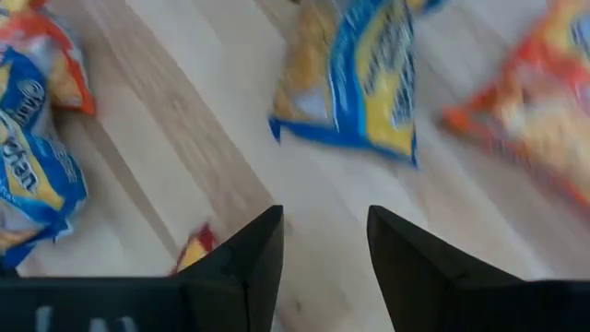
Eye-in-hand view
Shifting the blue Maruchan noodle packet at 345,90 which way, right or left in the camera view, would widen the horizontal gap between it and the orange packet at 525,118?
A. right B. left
B
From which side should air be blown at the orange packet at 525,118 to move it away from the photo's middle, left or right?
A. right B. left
B
